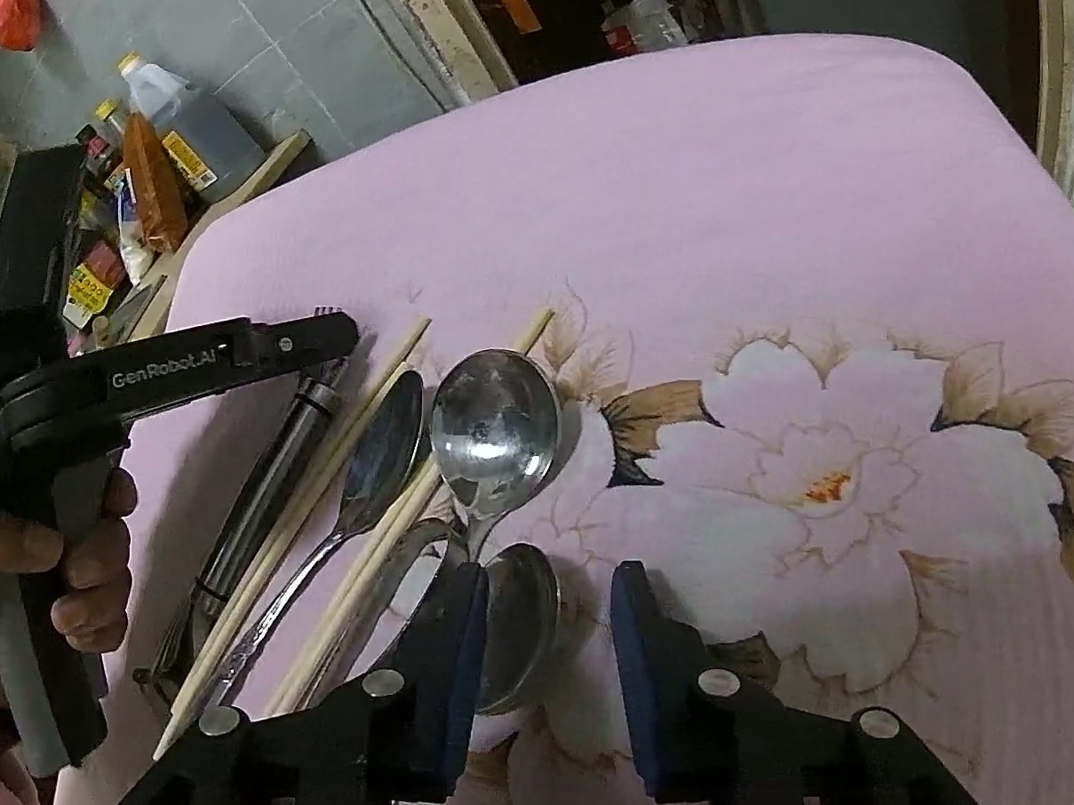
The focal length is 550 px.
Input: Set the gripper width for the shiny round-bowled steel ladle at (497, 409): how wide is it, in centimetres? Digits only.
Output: 3.5
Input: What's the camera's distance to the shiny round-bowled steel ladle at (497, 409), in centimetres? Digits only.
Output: 14.2
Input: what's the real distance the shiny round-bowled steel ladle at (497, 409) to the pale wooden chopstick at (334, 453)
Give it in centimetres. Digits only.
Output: 8.1
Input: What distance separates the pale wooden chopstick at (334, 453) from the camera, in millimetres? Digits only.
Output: 190
